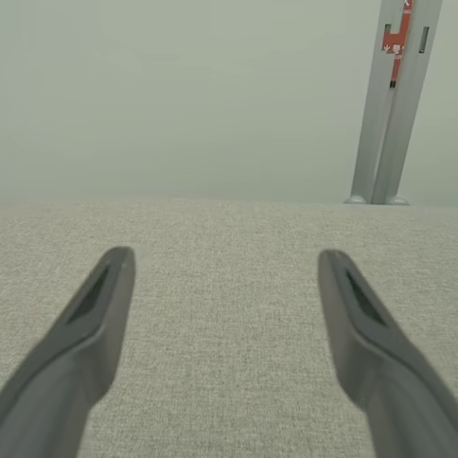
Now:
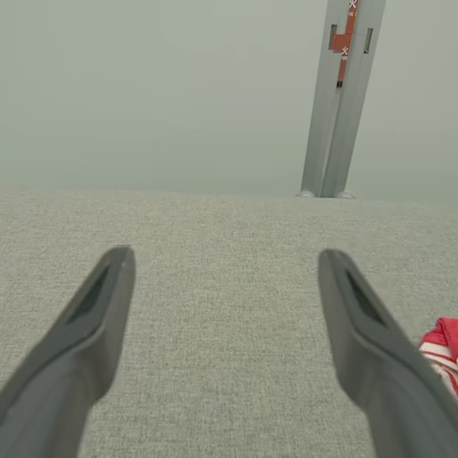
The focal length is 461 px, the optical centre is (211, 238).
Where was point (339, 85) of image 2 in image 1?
[392, 86]
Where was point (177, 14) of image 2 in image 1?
[226, 19]
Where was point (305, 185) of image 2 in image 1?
[354, 191]
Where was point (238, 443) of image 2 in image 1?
out of view
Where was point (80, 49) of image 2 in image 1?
[129, 56]
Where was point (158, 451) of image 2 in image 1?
out of view
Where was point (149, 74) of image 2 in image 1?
[197, 79]
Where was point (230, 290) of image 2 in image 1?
[297, 306]
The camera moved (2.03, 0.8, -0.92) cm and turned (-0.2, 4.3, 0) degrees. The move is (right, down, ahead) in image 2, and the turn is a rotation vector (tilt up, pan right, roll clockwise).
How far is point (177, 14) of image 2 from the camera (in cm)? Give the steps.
Match in image 1: (226, 19)
Lens distortion: small
With the camera's turn undone = (226, 19) rotated by (0.2, -4.3, 0) degrees = (191, 17)
Shift in x = 191 − 177 = 14 px
Pixels from centre = 191 − 211 = -20 px
Depth = (focal length × move right − pixels from centre × move ahead) ÷ shift = (461 × 2.03 − (-20) × (-0.92)) ÷ 14 = (935.83 − 18.4) ÷ 14 = 917.43 ÷ 14 = 65.5 cm
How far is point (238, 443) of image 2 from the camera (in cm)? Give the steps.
Match in image 1: out of view, so can't triangulate
Depth by eye ≈ 21.8 cm
